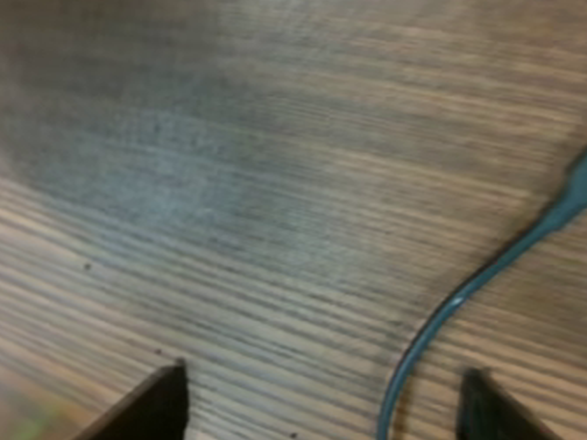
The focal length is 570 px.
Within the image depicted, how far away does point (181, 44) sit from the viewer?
0.16 metres

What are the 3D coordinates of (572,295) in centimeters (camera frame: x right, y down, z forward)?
(7.1, 1.9, 14.1)

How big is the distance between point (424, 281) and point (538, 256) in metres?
0.03

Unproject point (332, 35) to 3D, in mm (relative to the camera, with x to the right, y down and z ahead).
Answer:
(10, -45, 136)

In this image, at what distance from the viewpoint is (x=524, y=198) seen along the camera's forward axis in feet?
0.44

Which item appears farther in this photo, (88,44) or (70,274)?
(70,274)

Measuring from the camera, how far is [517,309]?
5.90 inches

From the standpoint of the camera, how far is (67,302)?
24.1 centimetres

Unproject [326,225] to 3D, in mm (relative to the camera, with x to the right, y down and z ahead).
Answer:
(10, 1, 164)

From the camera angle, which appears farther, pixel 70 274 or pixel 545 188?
pixel 70 274

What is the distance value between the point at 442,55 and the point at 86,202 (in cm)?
13.7

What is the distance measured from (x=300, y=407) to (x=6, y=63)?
15.5cm

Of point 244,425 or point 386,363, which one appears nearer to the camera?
point 386,363

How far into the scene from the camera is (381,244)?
159mm

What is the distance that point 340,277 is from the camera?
171mm

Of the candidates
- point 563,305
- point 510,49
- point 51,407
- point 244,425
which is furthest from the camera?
point 51,407

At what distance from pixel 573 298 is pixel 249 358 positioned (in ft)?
0.37

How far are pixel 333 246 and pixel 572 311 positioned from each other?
0.07 metres

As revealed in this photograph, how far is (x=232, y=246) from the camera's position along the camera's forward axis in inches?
7.27

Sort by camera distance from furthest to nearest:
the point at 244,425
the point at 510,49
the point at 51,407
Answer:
the point at 51,407
the point at 244,425
the point at 510,49

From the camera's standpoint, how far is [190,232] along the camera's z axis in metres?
0.19

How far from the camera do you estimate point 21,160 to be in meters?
0.21

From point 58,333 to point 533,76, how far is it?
0.724ft
